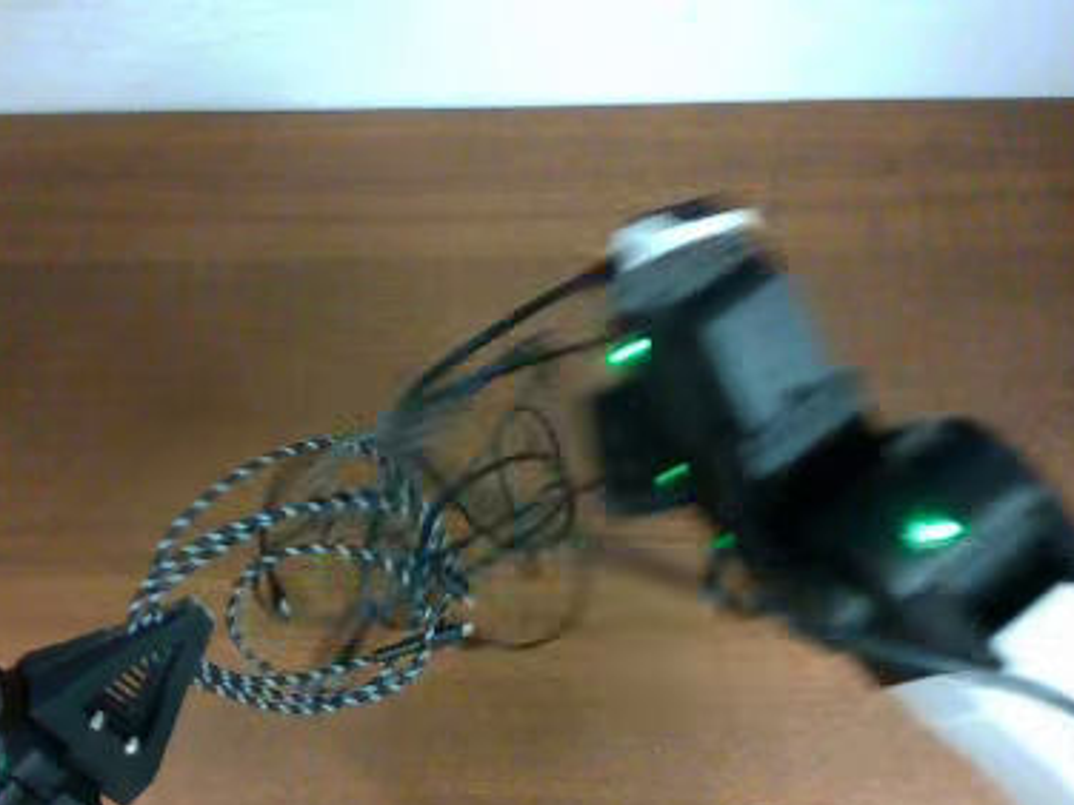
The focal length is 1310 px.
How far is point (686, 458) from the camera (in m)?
0.528
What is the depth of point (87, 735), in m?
0.553
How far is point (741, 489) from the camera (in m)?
0.468
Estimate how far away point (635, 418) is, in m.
0.568
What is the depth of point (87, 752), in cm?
54.5
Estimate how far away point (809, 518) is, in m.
0.418
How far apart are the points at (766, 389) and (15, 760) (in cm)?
31.7
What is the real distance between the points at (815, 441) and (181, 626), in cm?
27.4
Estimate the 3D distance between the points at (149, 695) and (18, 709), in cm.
6.1
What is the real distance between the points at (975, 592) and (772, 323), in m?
0.107
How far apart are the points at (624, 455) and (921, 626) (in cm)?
19.9
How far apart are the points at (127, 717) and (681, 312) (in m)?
0.306
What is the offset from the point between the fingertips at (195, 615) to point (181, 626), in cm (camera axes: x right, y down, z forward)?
-0.5, 0.4, -0.6
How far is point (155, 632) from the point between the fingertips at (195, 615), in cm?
2.0
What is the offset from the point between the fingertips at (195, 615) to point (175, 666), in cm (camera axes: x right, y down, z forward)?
-0.8, 2.2, -0.3
